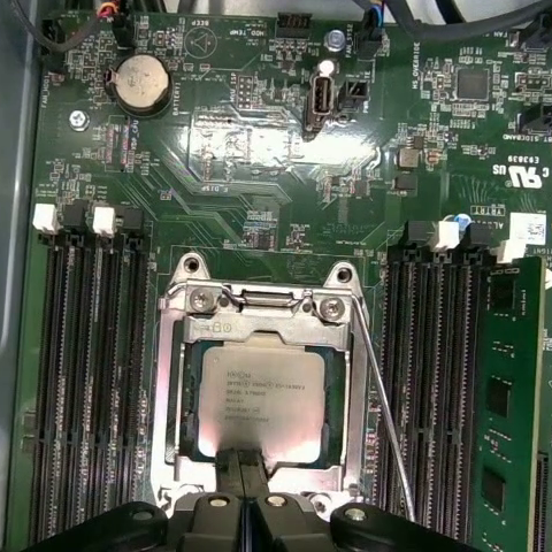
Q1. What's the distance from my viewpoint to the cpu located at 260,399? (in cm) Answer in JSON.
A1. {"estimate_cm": 15.9}

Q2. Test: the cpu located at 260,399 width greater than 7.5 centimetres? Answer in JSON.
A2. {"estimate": false}

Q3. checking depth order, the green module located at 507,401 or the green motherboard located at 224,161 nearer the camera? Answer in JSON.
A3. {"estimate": "green module"}

